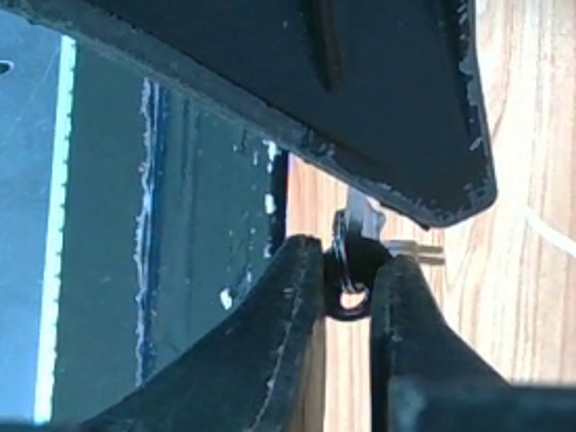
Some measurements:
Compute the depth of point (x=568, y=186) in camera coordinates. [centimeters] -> Looks like 28.5 cm.
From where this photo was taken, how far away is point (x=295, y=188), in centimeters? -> Around 35.0 cm.
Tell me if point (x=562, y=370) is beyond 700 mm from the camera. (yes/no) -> no
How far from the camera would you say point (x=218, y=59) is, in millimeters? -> Maybe 117 mm.
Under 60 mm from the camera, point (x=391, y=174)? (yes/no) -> no
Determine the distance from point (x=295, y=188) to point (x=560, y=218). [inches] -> Somewhere around 4.2 in.
